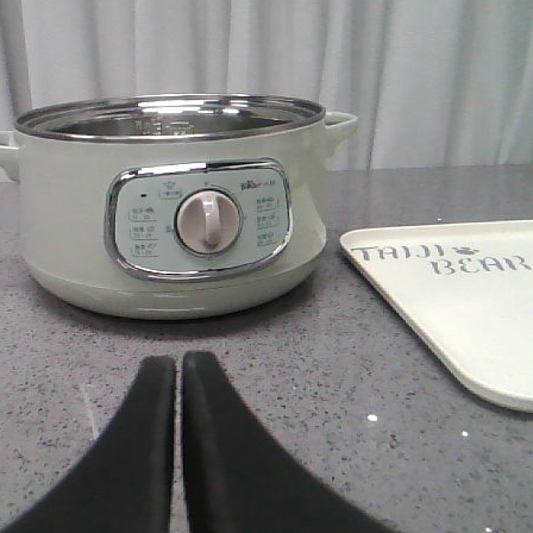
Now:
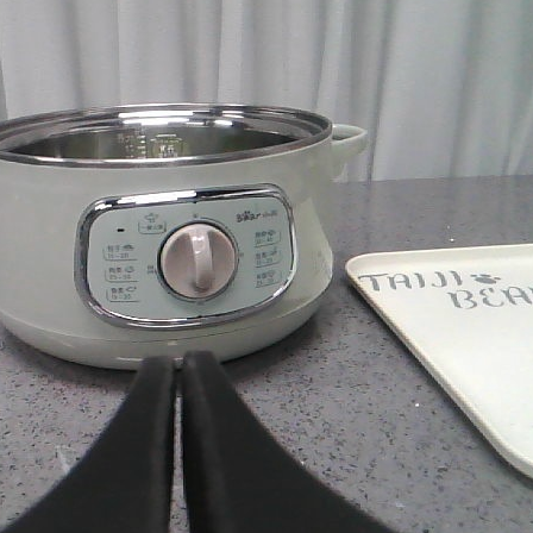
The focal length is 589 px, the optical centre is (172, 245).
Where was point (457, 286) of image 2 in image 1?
[439, 256]
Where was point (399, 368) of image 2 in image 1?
[381, 320]
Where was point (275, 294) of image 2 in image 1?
[274, 252]
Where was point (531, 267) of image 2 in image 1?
[508, 241]
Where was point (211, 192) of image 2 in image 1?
[219, 164]
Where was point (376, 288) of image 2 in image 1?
[366, 258]
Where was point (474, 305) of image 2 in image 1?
[452, 271]
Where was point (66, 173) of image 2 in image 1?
[96, 147]
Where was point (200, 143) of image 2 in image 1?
[210, 128]
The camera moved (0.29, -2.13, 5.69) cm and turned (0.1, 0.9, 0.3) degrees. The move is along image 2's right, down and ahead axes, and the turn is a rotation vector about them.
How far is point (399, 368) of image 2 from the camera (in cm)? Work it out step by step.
Same point in image 1: (381, 320)
Lens distortion: small
Without the rotation = (381, 320) rotated by (-0.1, -0.9, -0.3) degrees = (371, 320)
Parallax in y = 320 − 368 = -48 px
Pixels from centre = 320 − 245 = 75 px
Depth = (focal length × move down − pixels from centre × move ahead) ÷ parallax = (589 × (-2.13) − 75 × 5.69) ÷ (-48) = (-1254.57 − 426.75) ÷ (-48) = -1681.32 ÷ (-48) = 35.0 cm
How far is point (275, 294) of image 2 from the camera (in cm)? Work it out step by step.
Same point in image 1: (274, 252)
Lens distortion: small
Without the rotation = (274, 252) rotated by (-0.1, -0.9, -0.3) degrees = (265, 253)
Parallax in y = 253 − 294 = -41 px
Pixels from centre = 253 − 245 = 8 px
Depth = (focal length × move down − pixels from centre × move ahead) ÷ parallax = (589 × (-2.13) − 8 × 5.69) ÷ (-41) = (-1254.57 − 45.52) ÷ (-41) = -1300.09 ÷ (-41) = 31.7 cm
